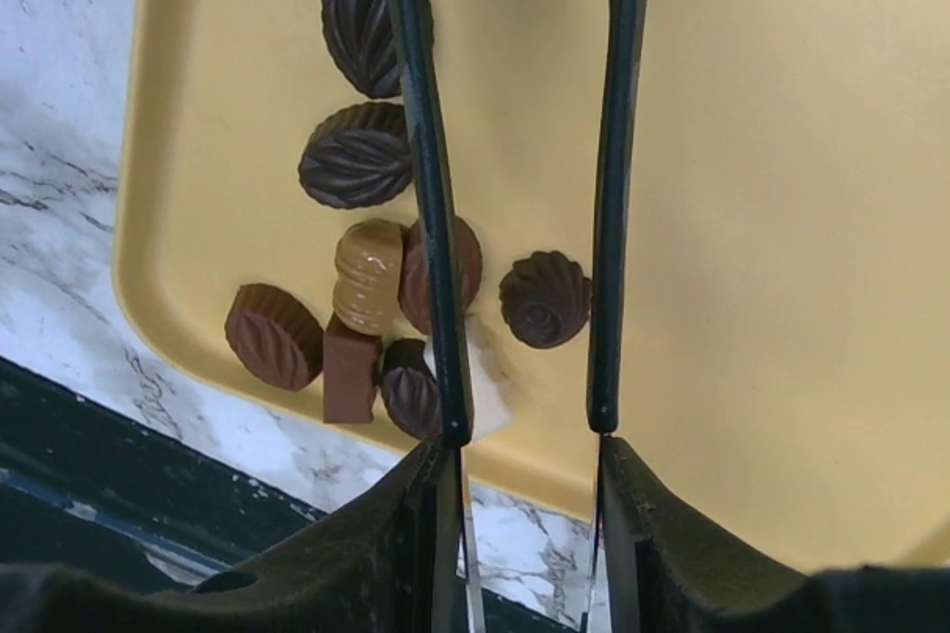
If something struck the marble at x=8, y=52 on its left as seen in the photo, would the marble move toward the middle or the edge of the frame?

the middle

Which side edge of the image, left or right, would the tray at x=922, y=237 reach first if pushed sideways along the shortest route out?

right

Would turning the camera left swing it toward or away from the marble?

toward

